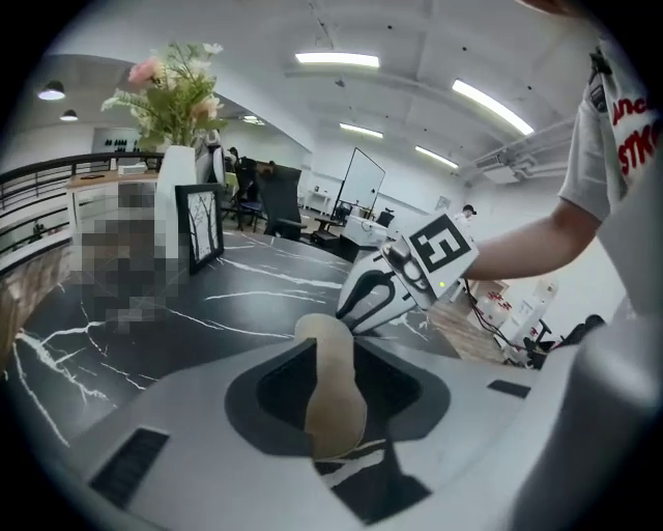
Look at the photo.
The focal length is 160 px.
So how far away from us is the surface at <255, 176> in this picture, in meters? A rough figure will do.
1.1 m
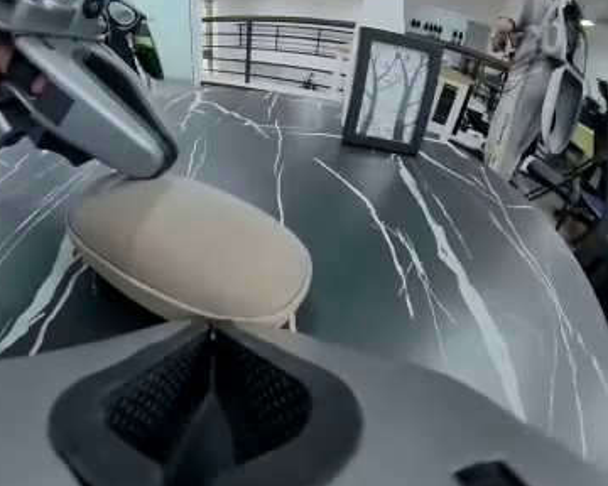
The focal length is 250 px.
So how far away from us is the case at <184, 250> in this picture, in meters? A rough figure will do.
0.1 m
